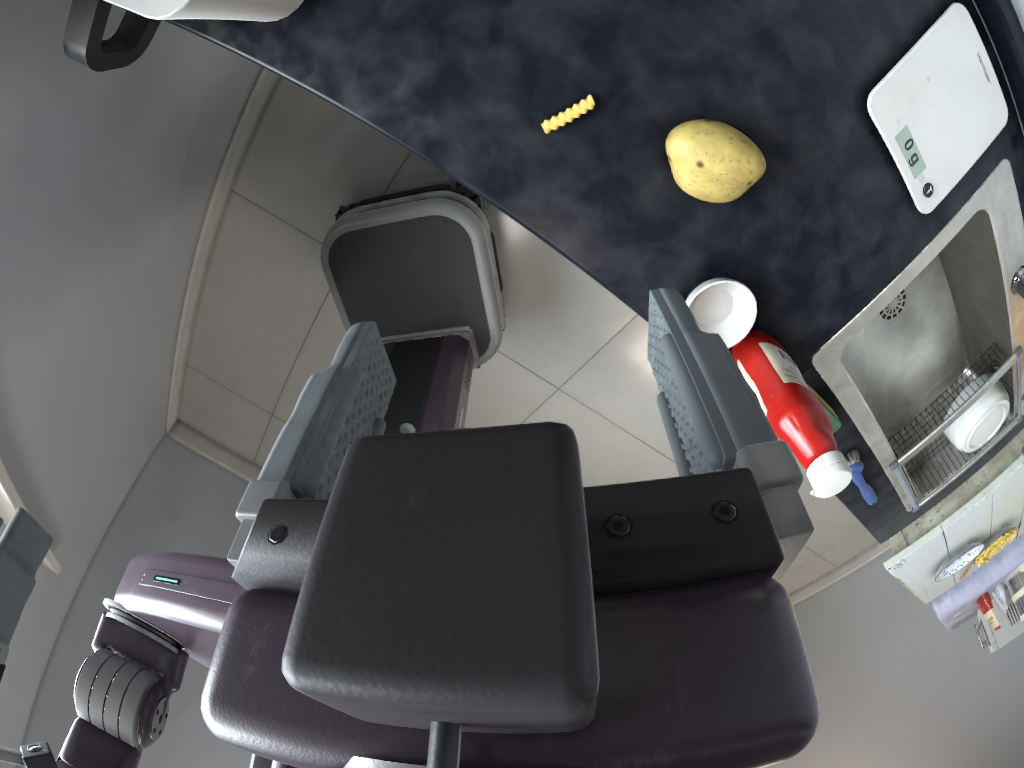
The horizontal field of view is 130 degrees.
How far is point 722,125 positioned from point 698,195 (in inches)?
2.64

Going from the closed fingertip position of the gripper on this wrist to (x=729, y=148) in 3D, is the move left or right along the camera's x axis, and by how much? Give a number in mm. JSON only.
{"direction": "right", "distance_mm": 173}

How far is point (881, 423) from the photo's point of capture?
816 mm

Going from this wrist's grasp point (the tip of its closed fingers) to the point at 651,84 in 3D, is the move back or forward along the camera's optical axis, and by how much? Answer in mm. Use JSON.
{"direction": "forward", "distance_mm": 154}

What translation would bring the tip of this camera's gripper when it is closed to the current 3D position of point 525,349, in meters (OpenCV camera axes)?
(0.042, -0.092, 1.258)

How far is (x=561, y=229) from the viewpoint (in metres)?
0.403

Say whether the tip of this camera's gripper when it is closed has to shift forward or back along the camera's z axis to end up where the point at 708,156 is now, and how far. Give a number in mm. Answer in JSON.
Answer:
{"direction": "forward", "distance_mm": 146}

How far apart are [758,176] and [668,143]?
8.2cm

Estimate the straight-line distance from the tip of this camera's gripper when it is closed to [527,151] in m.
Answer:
0.273

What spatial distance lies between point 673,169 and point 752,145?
7.3cm

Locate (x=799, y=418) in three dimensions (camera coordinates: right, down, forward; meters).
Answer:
(0.266, 0.032, 0.358)

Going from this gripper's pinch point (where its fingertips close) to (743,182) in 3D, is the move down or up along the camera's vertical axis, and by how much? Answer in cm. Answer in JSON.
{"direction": "up", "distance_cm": 15.2}

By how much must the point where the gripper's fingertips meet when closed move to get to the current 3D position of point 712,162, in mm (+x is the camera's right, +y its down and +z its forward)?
(160, -161, 148)

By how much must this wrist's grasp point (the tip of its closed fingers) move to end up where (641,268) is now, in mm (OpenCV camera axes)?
(128, -98, 268)

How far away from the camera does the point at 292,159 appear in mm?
1021

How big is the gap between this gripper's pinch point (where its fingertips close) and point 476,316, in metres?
0.914

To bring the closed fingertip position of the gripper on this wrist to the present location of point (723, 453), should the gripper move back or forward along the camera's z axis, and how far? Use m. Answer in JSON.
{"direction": "back", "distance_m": 0.071}

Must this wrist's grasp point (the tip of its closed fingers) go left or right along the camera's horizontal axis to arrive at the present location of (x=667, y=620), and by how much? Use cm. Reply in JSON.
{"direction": "right", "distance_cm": 2.0}

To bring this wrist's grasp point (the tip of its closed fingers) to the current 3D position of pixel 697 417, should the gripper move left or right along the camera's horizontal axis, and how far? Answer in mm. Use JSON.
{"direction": "right", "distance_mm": 42}

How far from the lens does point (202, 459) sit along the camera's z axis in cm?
167.4
